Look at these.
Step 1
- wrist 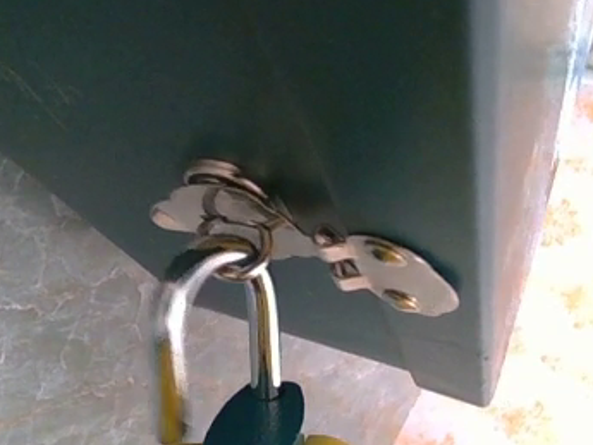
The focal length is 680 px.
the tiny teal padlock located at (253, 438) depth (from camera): 8.0 centimetres
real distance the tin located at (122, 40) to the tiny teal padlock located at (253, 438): 4.9 centimetres
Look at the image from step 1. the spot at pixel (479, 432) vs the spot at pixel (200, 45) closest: The spot at pixel (200, 45)
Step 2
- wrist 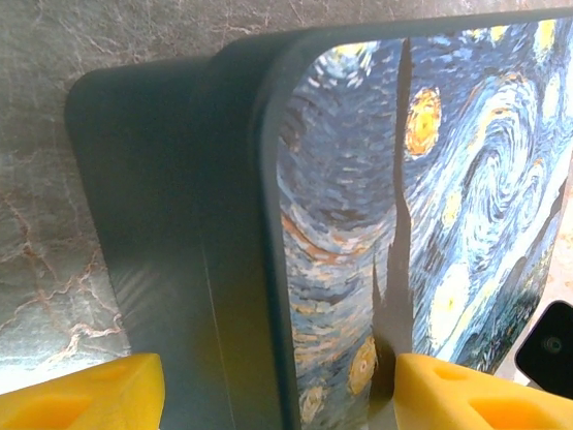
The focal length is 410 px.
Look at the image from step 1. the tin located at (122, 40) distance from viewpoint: 5.6 centimetres
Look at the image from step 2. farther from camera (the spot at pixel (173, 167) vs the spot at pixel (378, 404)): The spot at pixel (378, 404)
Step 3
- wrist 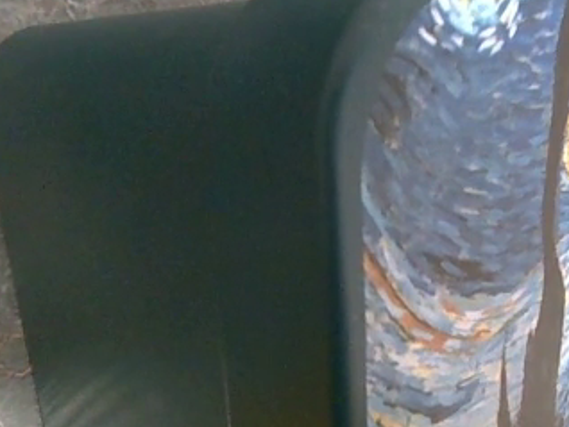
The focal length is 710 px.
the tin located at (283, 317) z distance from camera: 5.8 centimetres
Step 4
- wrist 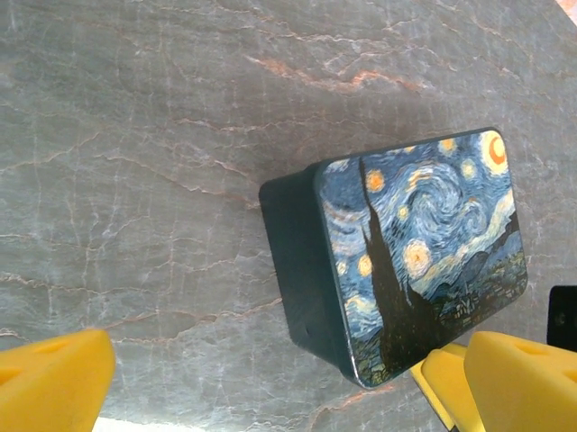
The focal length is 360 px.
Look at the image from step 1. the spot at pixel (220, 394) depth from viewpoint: 26.3 centimetres
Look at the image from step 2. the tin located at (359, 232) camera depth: 6.8 centimetres
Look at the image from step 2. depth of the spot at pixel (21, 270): 9.8 centimetres
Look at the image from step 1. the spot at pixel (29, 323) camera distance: 15.5 centimetres
